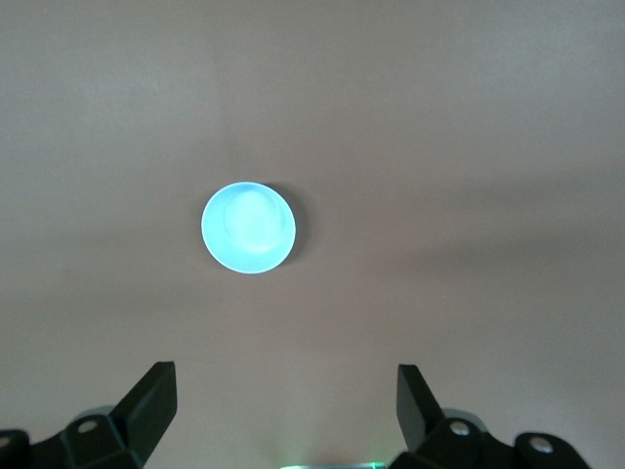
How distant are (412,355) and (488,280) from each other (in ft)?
0.516

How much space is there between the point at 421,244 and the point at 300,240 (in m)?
0.167

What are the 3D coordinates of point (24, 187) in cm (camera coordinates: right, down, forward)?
(-40.2, -6.8, 51.8)

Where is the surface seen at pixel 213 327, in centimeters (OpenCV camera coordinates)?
(-15.4, 13.9, 57.1)

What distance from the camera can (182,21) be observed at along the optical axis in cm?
45.3

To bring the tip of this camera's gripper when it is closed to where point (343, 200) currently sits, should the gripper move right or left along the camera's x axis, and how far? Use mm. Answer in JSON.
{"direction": "right", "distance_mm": 49}

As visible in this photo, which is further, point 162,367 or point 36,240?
point 36,240

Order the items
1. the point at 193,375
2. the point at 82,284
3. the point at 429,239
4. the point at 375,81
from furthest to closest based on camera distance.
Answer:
the point at 193,375 → the point at 82,284 → the point at 429,239 → the point at 375,81

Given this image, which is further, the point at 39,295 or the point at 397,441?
the point at 397,441

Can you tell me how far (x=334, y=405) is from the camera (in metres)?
0.602

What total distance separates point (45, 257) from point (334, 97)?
0.472 meters

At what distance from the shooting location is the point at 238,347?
0.579 m

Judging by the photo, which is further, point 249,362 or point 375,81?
point 249,362

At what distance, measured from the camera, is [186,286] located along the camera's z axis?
0.553 meters

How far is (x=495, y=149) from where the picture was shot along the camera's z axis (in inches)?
18.95

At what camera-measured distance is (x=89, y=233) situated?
53.4 cm

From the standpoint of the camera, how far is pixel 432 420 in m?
0.113

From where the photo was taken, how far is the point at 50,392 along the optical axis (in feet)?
2.017

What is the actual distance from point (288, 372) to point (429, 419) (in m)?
0.506

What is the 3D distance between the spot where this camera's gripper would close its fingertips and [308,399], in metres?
0.481

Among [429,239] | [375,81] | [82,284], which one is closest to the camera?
[375,81]

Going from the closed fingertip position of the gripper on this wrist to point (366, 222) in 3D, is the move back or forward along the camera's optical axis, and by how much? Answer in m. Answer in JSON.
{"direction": "forward", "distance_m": 0.351}

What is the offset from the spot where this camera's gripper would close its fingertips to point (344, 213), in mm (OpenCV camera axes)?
(50, -90, 349)

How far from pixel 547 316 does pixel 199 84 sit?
576 millimetres

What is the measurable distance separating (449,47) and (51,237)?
59.4 cm

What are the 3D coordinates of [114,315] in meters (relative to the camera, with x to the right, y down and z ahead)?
(-0.304, 0.120, 0.571)

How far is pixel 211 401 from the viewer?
0.609 metres
